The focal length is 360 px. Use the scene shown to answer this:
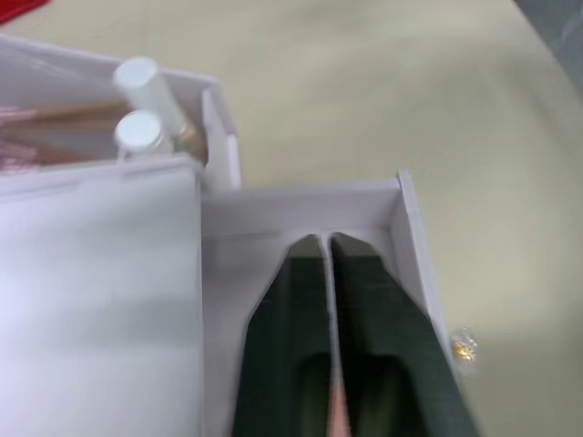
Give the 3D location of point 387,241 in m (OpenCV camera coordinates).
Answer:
(0.051, 0.014, 0.191)

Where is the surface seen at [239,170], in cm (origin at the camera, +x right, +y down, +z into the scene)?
(-4.4, -3.8, 30.5)

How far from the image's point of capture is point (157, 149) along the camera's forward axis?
0.639 ft

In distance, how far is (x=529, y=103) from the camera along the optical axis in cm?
31.8

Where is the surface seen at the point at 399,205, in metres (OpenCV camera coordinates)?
(0.053, -0.005, 0.175)

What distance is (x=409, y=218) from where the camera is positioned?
0.162 meters

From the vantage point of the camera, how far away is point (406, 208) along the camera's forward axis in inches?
6.46

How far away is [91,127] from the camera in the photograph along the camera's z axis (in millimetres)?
222

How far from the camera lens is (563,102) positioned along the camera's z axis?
31.5cm

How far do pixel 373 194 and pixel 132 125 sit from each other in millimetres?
133

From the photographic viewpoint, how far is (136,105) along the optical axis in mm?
208

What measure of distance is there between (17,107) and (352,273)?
24.4cm

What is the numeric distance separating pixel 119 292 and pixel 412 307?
121 mm

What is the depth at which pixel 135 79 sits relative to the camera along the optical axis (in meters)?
0.204

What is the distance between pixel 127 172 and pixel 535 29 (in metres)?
0.417

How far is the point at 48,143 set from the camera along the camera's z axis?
0.725 feet

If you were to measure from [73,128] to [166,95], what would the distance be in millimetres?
61
